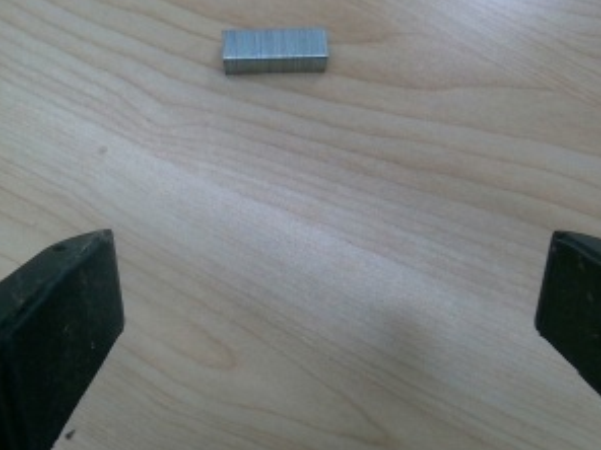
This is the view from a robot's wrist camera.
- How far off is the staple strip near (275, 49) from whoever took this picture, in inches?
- Close to 5.9 inches.
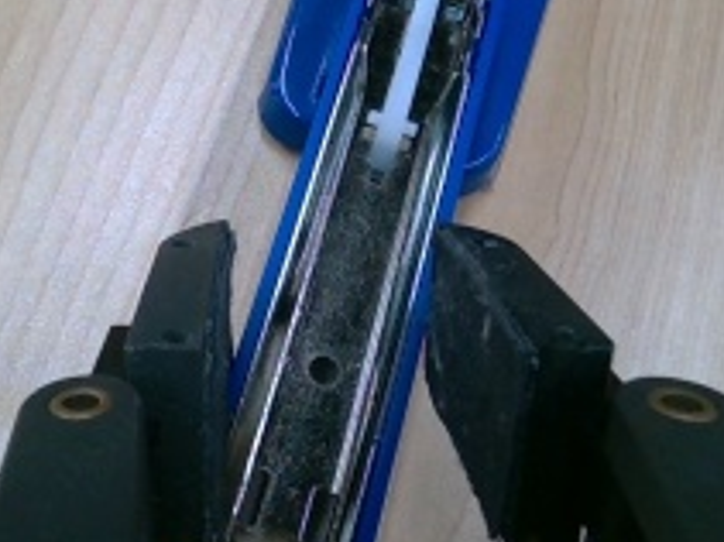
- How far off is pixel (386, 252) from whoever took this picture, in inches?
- Close to 4.0 inches.
